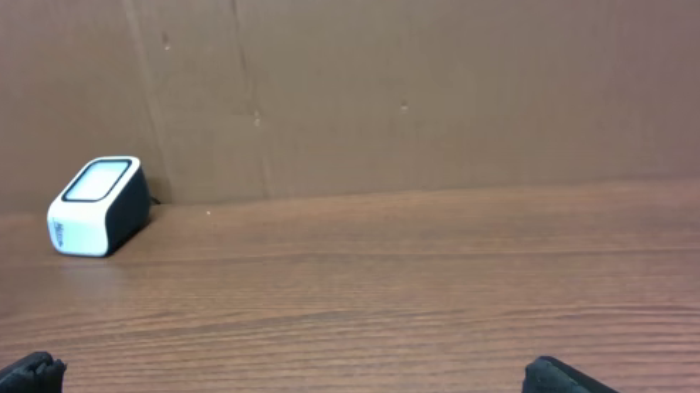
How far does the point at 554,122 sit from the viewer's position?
0.58 m

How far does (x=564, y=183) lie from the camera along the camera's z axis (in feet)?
2.00

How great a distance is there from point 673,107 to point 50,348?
2.323 ft

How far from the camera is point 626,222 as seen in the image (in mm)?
510

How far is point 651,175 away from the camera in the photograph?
60.2 centimetres

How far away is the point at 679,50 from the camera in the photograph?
54.6cm

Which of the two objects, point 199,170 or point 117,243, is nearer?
point 117,243

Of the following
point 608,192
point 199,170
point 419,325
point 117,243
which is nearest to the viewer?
point 419,325

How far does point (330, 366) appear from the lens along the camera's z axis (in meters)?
0.34

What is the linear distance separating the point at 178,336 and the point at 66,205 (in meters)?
0.27

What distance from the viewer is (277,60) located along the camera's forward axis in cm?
57.7

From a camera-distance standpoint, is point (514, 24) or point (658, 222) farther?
point (514, 24)

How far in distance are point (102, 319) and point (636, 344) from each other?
1.468 feet

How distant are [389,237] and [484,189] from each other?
0.17 meters

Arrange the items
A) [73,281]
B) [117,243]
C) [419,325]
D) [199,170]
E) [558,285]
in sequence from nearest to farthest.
[419,325]
[558,285]
[73,281]
[117,243]
[199,170]

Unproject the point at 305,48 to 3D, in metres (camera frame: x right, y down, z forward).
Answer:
(-0.055, -0.182, 0.569)

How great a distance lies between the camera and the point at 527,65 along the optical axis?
1.842ft

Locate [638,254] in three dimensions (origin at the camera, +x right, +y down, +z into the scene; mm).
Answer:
(266, 55, 453)

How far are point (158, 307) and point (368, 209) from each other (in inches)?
11.01

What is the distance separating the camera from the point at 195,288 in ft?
1.49

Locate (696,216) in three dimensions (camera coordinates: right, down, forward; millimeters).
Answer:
(355, 21, 508)

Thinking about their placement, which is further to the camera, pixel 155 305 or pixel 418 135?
pixel 418 135

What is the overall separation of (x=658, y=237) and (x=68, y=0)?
2.390ft
